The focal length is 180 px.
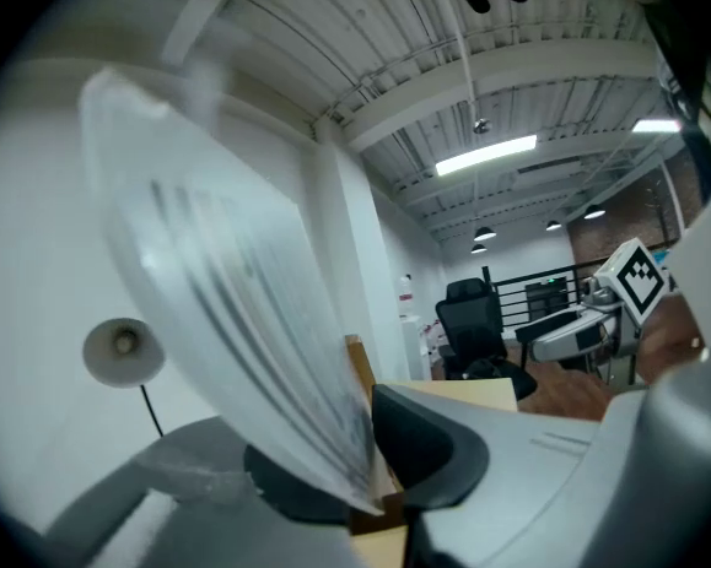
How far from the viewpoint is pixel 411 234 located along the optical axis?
3463mm

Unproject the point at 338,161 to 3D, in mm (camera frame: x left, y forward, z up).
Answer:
(137, 1350, 992)

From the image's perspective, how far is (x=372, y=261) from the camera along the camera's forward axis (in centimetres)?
143.2

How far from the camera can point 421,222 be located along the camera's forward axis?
436.1 centimetres

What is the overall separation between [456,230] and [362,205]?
4.266m

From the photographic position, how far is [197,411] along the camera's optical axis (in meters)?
0.501

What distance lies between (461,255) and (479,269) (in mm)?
623

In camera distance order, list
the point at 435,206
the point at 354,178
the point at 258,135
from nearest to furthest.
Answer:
1. the point at 258,135
2. the point at 354,178
3. the point at 435,206

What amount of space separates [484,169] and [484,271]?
1.899 meters

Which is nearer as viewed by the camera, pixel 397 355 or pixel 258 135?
pixel 258 135

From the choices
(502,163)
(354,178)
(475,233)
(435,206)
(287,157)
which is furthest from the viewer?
(435,206)

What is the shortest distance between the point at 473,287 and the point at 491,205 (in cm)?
366.4

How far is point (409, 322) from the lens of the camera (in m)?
1.791

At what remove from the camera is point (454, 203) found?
3.850 m

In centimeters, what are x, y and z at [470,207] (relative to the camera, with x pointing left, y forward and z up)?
(-271.4, 383.5, 182.3)

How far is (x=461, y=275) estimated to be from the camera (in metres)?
4.749

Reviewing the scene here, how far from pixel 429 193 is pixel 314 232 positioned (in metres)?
2.395

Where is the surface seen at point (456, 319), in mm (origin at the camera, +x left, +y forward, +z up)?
(-783, 1326, -272)

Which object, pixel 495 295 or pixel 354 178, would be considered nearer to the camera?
pixel 495 295

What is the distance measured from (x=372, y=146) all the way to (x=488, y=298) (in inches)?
82.24

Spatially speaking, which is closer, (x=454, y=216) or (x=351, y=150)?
(x=351, y=150)

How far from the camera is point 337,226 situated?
1356 mm

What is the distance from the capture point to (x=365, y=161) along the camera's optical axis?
86.22 inches
